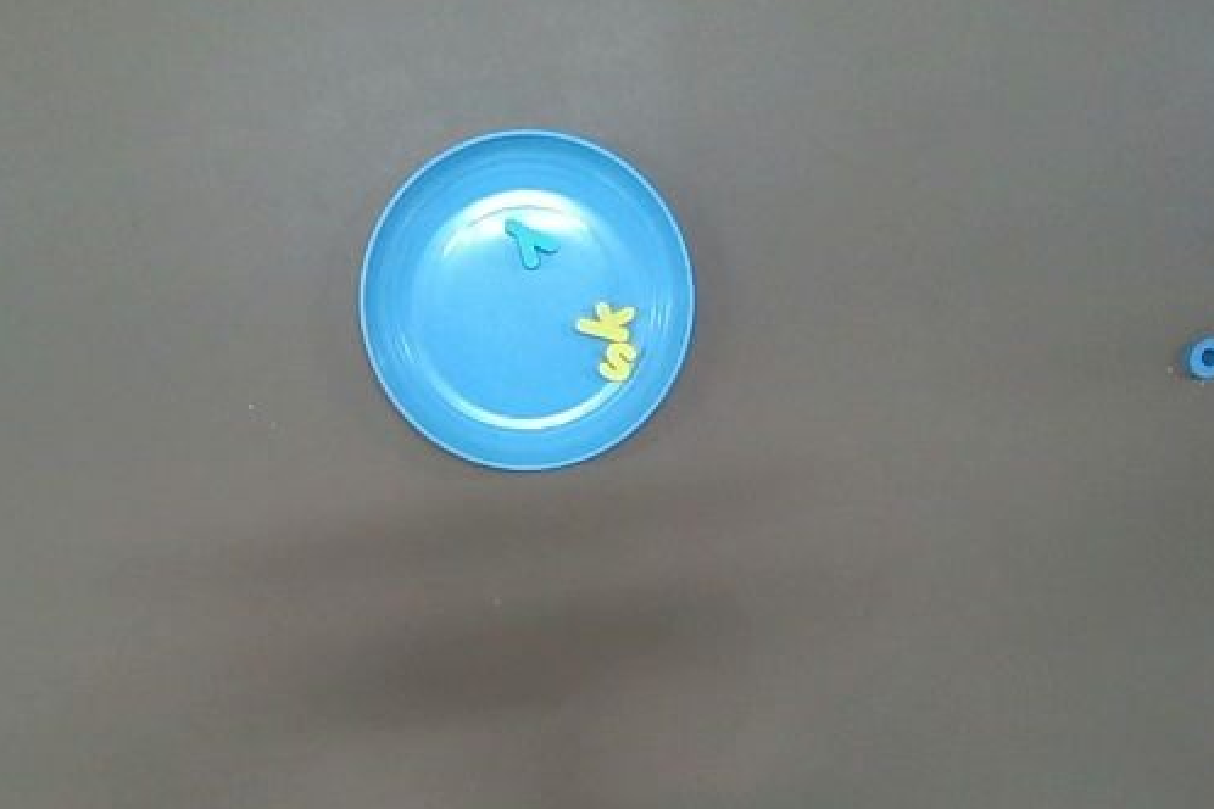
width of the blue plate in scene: 19.7 centimeters
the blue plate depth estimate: 57.2 centimeters
